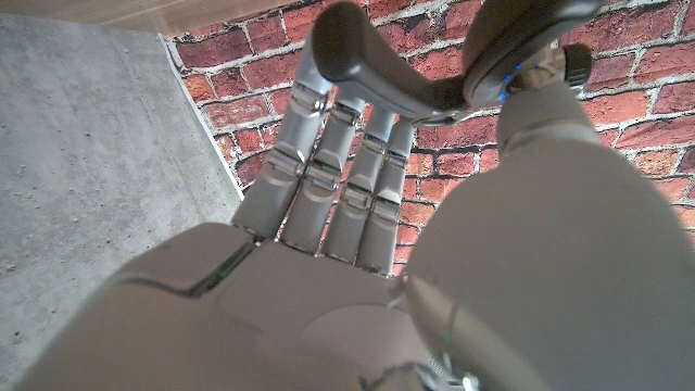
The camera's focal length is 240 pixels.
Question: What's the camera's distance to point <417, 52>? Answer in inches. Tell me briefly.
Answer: I'd estimate 20.8 inches.

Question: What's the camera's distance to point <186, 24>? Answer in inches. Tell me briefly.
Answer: I'd estimate 20.1 inches.

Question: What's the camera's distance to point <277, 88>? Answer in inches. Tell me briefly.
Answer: I'd estimate 24.5 inches.

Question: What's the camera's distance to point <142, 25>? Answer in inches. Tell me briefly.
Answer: I'd estimate 18.2 inches.

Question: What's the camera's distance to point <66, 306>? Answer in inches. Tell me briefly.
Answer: I'd estimate 13.8 inches.

